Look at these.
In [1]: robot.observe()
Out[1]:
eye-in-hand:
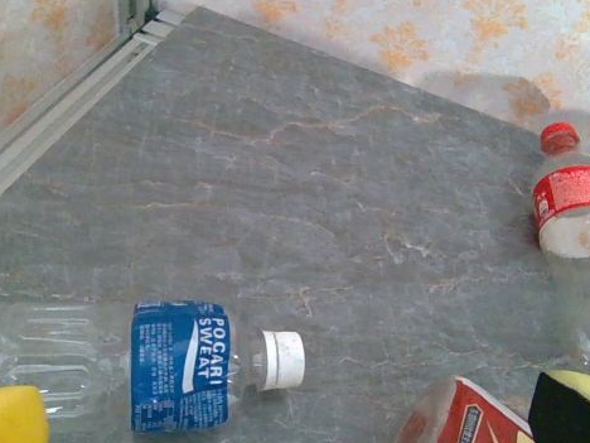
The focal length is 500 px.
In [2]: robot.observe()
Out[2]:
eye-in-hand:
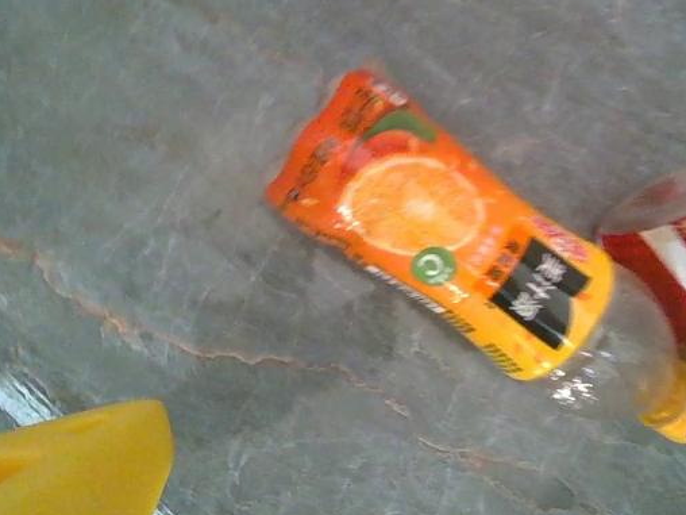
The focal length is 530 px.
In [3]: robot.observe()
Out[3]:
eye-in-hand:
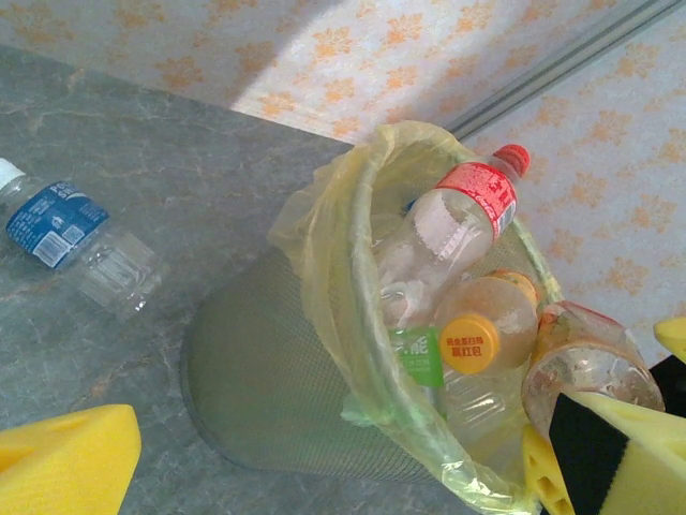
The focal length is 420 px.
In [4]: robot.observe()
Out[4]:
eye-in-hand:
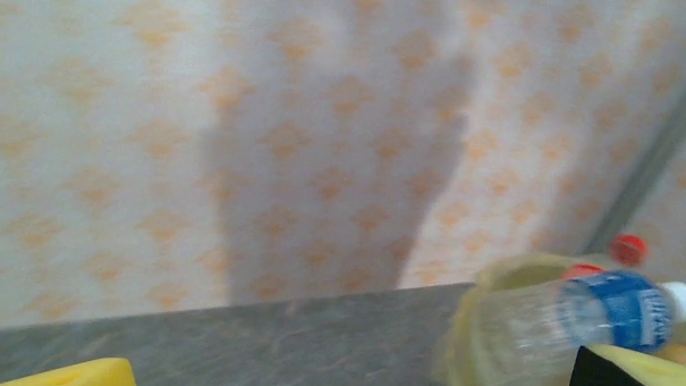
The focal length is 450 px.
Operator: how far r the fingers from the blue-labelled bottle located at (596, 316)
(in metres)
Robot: 0.275 metres.
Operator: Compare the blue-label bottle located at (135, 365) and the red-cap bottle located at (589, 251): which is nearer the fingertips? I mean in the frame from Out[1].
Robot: The blue-label bottle.
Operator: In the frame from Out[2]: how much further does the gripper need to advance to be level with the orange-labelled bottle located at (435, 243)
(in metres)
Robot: 0.091 metres.
